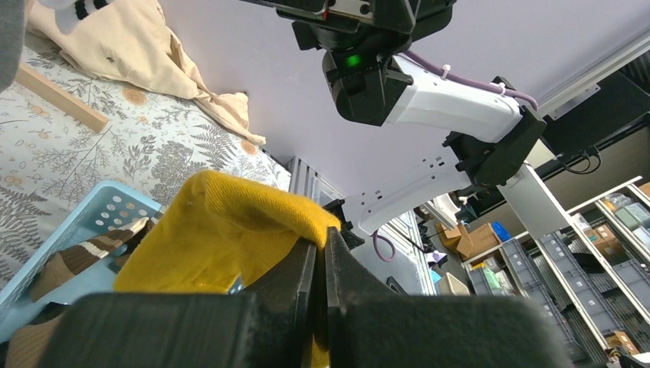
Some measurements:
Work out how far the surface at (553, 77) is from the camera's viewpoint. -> 28.6 inches from the camera.
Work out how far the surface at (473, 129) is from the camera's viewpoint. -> 16.0 inches from the camera.
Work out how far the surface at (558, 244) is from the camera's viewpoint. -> 149.1 inches from the camera.
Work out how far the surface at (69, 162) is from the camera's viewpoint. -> 16.4 inches from the camera.
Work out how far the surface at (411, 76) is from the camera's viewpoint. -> 12.9 inches from the camera.
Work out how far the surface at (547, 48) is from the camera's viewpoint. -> 27.1 inches from the camera.
